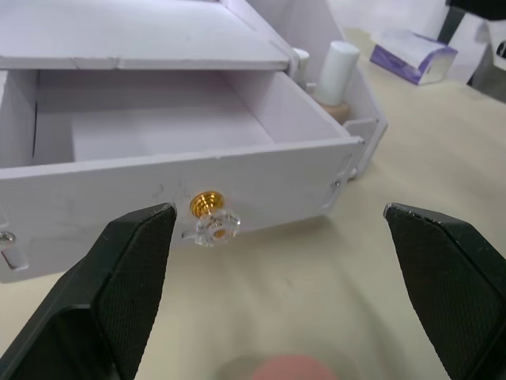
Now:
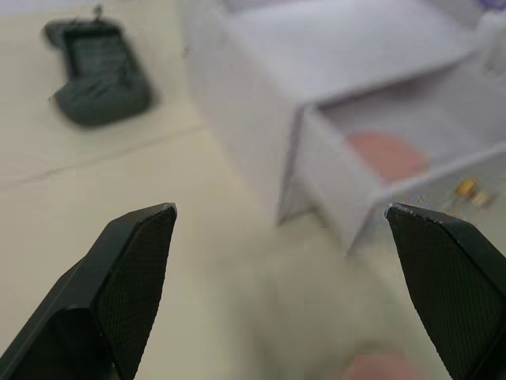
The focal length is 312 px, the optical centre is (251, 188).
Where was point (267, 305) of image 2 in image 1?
out of view
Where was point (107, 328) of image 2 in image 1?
on the gripper
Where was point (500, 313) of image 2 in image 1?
on the gripper
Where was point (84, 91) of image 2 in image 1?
out of view
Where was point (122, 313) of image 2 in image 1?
on the gripper
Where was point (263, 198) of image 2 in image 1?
hidden
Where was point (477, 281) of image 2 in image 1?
on the gripper
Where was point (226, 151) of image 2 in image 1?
hidden
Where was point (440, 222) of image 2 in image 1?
on the gripper
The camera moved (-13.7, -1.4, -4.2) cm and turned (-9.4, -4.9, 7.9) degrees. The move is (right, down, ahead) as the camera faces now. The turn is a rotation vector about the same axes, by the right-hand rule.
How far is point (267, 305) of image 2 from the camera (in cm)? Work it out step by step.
In image 1: out of view, so can't triangulate
Estimated depth ≈ 22.3 cm
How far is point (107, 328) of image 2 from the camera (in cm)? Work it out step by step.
In image 1: it moves with the camera, so can't triangulate
Estimated depth ≈ 5.8 cm
